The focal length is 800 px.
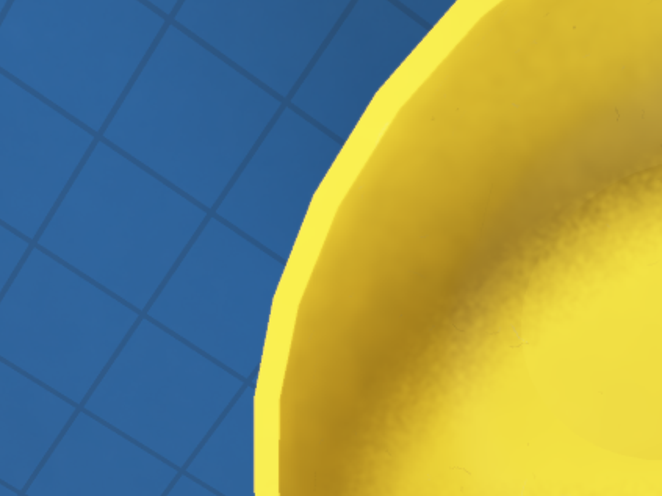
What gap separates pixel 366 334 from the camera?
5.05 inches

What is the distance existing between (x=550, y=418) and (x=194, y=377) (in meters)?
0.07

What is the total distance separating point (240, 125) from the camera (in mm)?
143

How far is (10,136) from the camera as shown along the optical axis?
14.3cm

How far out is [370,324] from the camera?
0.13 m

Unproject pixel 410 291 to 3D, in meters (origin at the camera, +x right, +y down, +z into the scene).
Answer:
(0.013, 0.007, 0.135)

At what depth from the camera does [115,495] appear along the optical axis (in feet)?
0.53

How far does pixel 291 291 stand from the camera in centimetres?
9.1

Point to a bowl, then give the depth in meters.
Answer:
(551,309), 0.147 meters

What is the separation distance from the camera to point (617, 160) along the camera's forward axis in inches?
5.50

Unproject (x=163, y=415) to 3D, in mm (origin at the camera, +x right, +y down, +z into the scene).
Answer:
(-33, 33, 157)

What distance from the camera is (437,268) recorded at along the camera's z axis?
13.7cm
